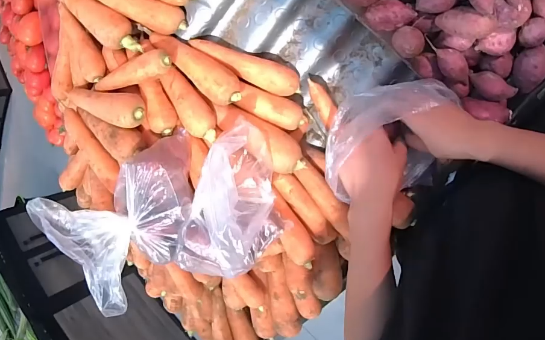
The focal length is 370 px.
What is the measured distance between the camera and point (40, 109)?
0.86m

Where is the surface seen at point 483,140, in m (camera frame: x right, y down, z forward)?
(0.243, -0.040, 0.382)

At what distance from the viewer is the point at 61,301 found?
1765 millimetres

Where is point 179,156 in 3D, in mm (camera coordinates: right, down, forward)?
(-130, -20, 508)

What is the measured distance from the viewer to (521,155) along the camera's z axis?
13.67 inches

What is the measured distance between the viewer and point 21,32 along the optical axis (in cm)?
58.4

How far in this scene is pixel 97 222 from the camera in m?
0.49

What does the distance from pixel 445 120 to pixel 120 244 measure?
46.5 cm

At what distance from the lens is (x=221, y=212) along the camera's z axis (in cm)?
40.9

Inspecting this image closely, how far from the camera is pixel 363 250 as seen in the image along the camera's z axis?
455 millimetres

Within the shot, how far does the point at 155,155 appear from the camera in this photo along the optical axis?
48.6cm

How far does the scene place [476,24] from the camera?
1.280ft

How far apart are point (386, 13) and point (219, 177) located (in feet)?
1.00

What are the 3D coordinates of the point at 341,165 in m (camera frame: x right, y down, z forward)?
(0.090, -0.006, 0.483)

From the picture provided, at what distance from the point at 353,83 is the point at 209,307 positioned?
0.52 metres
